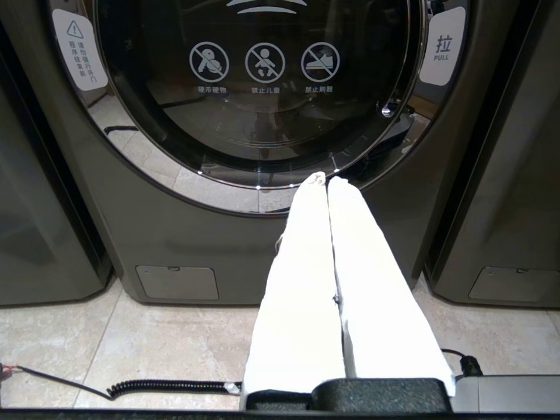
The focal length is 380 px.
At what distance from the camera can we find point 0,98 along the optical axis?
1.895 feet

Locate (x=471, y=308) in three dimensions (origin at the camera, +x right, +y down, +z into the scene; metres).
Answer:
(0.444, 0.228, 0.868)

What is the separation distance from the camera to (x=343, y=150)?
0.609m

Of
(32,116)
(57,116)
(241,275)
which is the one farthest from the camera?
(241,275)

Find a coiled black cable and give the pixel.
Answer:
[169,387]

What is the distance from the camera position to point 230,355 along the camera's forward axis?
2.602 ft

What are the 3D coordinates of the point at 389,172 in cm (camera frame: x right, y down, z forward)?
(18.3, -6.3, 63.3)

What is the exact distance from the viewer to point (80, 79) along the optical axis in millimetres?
519

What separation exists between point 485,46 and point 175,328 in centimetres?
77.2

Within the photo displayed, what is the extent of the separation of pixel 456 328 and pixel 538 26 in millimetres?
607

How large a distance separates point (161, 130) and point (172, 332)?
461 mm

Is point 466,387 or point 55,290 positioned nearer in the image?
point 466,387

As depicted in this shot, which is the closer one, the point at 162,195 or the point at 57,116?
the point at 57,116

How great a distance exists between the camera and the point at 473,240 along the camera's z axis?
2.431 feet

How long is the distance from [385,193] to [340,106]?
0.616 ft

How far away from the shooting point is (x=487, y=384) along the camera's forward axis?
19.18 inches

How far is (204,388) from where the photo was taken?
72.9cm

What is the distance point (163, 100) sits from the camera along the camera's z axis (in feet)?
1.829
